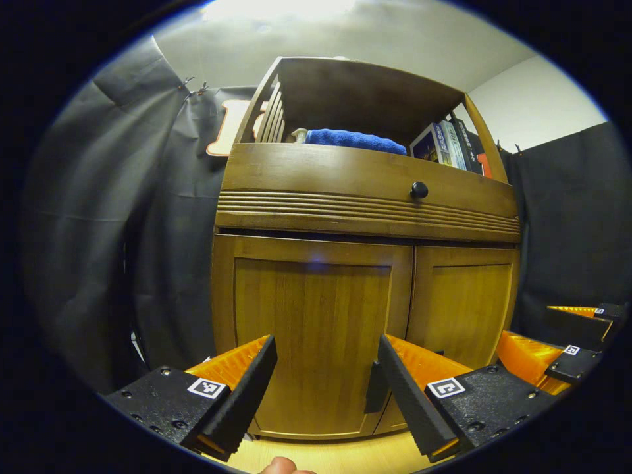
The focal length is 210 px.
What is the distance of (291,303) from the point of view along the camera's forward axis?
0.845ft

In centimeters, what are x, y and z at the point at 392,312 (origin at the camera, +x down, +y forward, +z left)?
(12.1, 26.5, -10.7)

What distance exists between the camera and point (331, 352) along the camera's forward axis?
25.5 cm

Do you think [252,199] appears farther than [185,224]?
No

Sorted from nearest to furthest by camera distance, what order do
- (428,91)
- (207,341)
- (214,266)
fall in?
1. (214,266)
2. (428,91)
3. (207,341)

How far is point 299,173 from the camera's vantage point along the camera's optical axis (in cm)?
27.6

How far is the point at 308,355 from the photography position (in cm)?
25.2

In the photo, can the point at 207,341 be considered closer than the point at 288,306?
No

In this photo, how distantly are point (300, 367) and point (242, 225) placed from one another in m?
0.239

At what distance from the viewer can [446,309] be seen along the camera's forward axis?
0.900ft

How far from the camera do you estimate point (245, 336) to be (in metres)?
0.247

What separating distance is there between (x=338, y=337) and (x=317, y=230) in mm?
168

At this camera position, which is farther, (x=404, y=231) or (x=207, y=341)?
(x=207, y=341)

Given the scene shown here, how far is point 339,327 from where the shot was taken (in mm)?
260

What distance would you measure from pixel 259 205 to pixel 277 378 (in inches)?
11.35

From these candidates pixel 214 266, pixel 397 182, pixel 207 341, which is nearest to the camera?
pixel 214 266

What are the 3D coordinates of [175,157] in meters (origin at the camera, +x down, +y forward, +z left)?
(-0.324, 0.581, 0.509)

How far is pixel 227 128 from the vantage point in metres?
0.675

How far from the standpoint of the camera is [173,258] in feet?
1.865

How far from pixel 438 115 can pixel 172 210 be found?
3.263 feet

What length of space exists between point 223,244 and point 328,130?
28.5 cm

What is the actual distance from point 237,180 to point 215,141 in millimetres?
579

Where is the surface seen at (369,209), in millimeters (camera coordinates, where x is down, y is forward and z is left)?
(-43, 273, -71)
